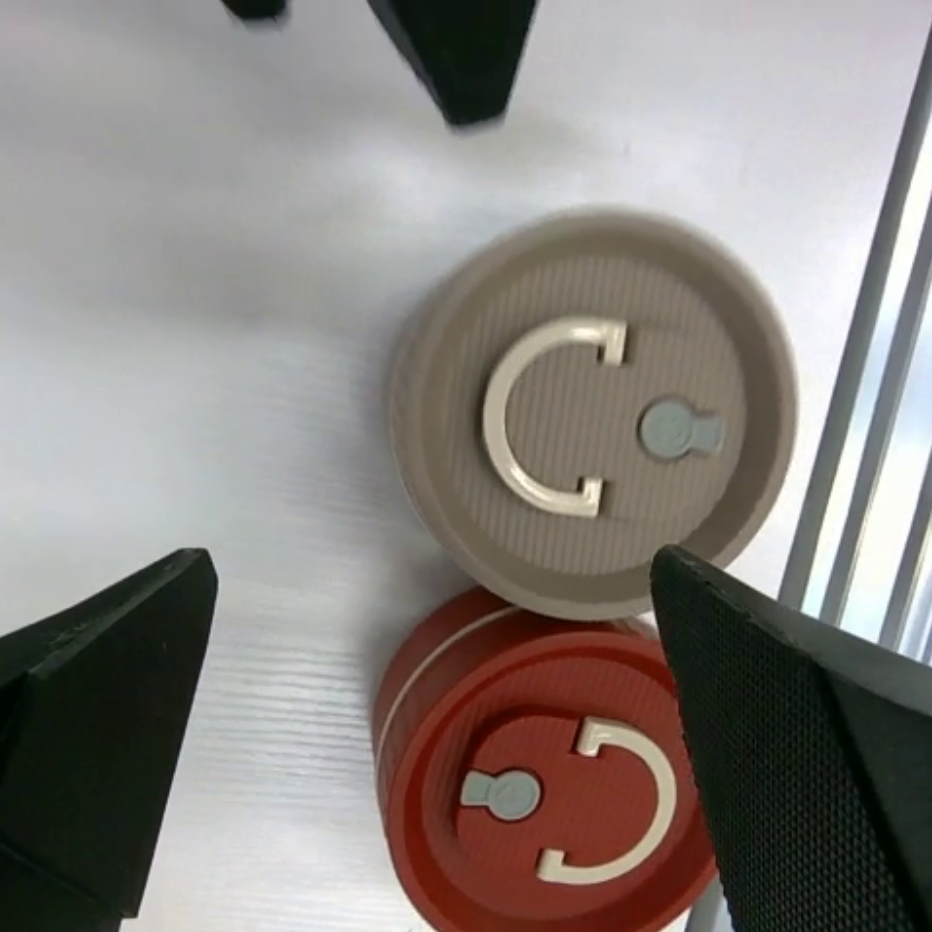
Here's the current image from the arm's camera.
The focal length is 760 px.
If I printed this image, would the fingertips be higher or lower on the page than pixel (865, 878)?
Higher.
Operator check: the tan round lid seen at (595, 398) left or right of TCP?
Right.
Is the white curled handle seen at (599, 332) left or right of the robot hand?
Right.
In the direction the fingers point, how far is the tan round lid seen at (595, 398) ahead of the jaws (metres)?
0.072 m.
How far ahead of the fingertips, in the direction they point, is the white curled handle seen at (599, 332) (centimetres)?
8.4 cm.
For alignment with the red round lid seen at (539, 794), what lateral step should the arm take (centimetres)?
3.5 cm right.
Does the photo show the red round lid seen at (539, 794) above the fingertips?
No.
